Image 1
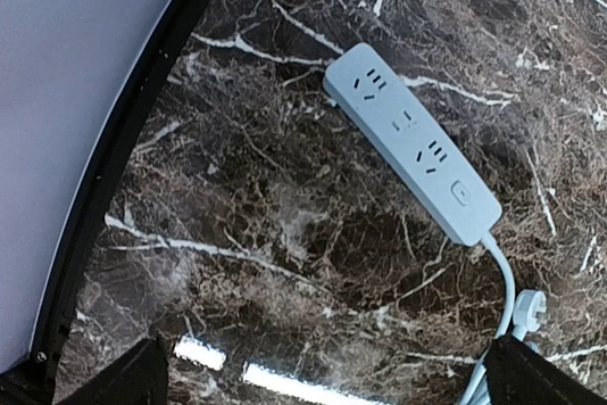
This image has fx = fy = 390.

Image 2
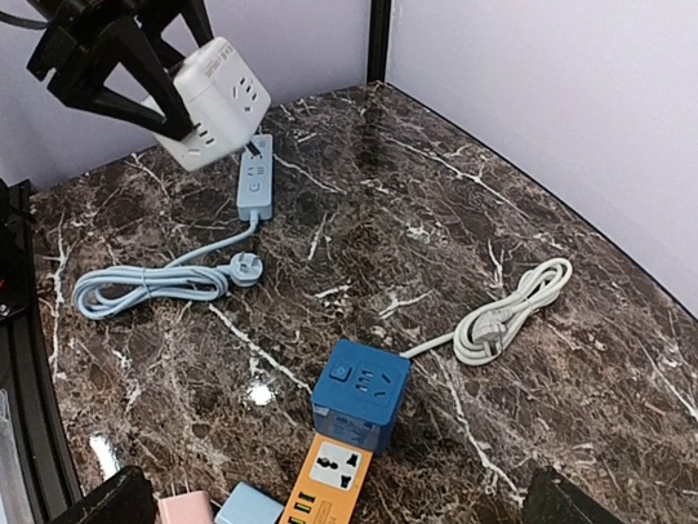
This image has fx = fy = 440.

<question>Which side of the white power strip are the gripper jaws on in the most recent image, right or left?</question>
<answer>right</answer>
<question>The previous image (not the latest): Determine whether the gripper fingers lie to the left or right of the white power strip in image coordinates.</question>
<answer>left</answer>
